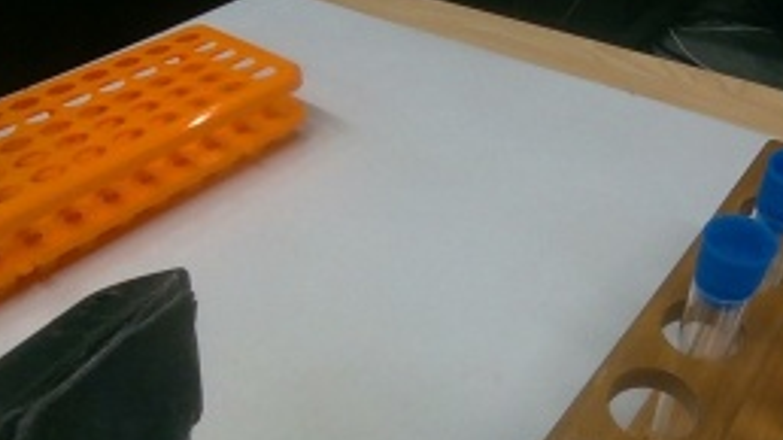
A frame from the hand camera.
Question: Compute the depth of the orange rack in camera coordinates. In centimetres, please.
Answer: About 33 centimeters.

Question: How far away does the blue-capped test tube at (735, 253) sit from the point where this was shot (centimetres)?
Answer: About 15 centimeters.

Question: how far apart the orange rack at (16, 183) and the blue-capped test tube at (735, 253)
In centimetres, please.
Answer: About 34 centimeters.

